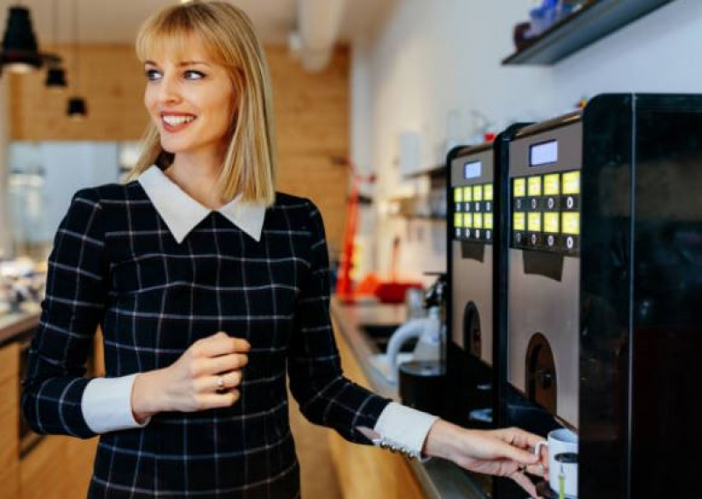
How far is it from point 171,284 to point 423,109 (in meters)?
3.73

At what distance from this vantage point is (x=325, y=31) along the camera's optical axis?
5910 mm

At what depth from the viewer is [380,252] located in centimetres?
708

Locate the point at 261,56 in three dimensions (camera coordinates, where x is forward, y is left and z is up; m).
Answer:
(1.27, 0.14, 0.29)

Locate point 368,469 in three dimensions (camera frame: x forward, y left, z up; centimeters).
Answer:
(246, -5, -65)

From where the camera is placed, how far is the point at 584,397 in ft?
2.98

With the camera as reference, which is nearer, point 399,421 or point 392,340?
point 399,421

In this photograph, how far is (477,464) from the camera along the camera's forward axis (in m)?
1.18

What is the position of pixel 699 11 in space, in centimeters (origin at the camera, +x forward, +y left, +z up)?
(156, -65, 45)

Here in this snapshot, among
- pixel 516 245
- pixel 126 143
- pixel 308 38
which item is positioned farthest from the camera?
pixel 126 143

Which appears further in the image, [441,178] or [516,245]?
[441,178]

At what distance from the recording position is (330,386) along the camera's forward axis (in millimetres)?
1348

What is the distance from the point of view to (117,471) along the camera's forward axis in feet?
3.97

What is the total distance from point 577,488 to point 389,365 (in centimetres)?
138

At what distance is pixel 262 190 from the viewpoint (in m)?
1.29

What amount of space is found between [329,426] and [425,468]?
25 centimetres

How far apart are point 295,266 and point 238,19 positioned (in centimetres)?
38

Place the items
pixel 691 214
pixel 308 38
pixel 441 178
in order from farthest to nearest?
pixel 308 38 → pixel 441 178 → pixel 691 214

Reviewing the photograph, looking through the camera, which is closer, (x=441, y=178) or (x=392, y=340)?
(x=392, y=340)

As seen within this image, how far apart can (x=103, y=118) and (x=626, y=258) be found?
7.79 metres

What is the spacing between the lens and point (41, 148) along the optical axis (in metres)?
8.07

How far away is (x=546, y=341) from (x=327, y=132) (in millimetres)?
7303

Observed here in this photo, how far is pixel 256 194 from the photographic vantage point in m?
1.28
